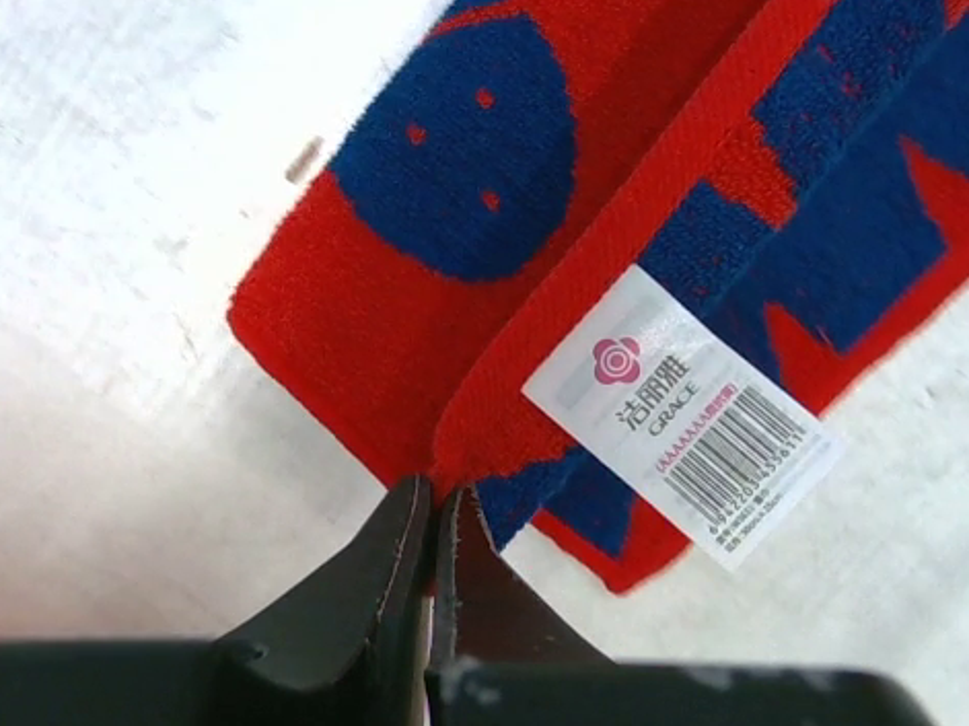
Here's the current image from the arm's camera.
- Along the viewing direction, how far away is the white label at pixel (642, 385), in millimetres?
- 151 mm
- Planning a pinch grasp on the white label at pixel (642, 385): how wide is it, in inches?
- 1.2 in
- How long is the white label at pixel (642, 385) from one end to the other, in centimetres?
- 5.1 cm
